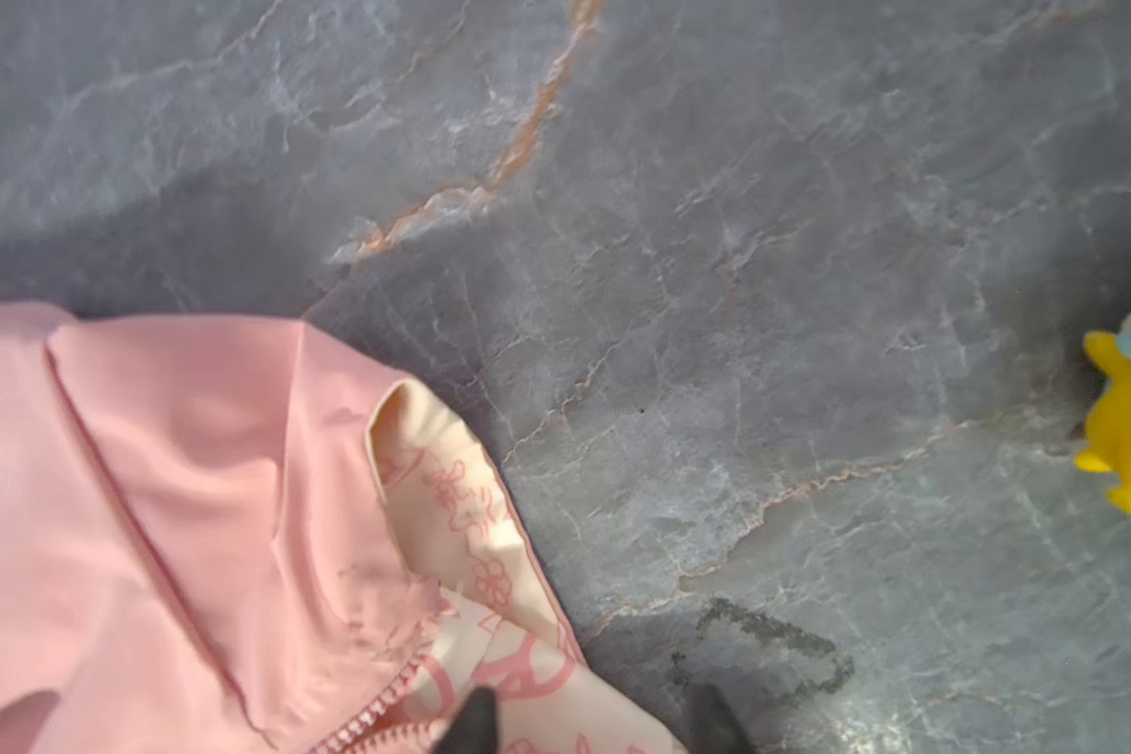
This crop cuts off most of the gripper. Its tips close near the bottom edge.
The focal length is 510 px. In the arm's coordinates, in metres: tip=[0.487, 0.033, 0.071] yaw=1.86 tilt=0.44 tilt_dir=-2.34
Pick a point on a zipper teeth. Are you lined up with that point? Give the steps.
Zipper teeth: at (334, 752)
Where the gripper would land: (629, 594)
Gap right in the image ≈ -0.071 m
Gap up in the image ≈ -0.031 m
Image right, in the arm's axes = (cos(yaw), sin(yaw)) = (cos(1.86), sin(1.86)) = (-0.285, 0.958)
Image up, in the arm's axes = (-sin(yaw), cos(yaw)) = (-0.958, -0.285)
Move = gap right * image right + gap up * image up = -0.071 * (-0.285, 0.958) + (-0.031) * (-0.958, -0.285) = (0.050, -0.059) m
Target = tip + move = (0.487, 0.033) + (0.050, -0.059) = (0.537, -0.026) m
Distance to move = sqrt(0.050^2 + (-0.059)^2) = 0.077 m
Lined up (within 0.02 m)? 0.077 >= 0.02, so no
